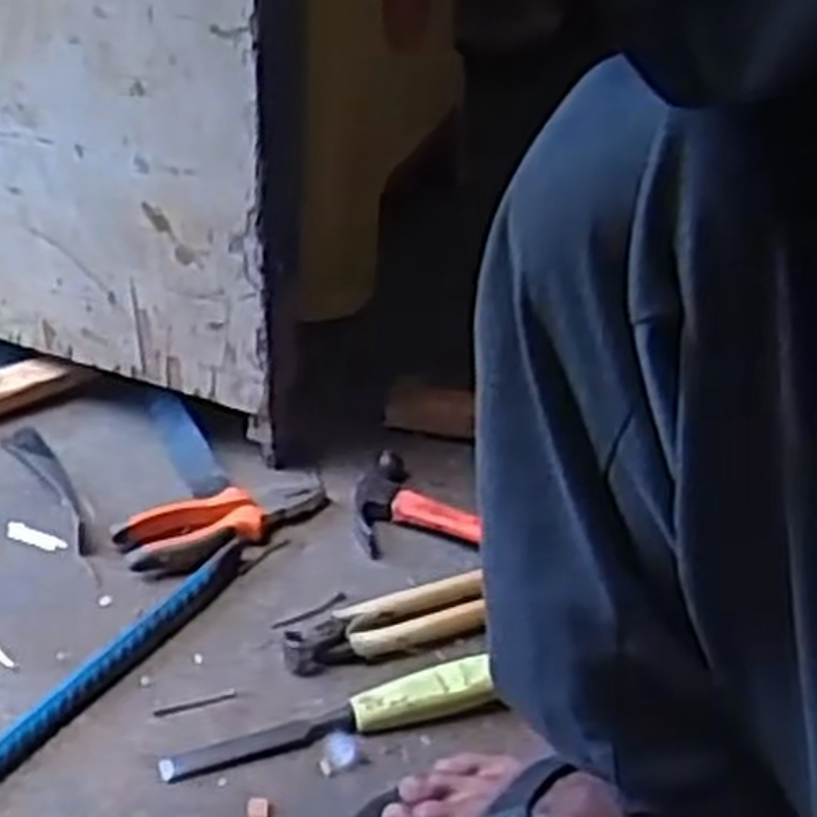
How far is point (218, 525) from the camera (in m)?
0.905
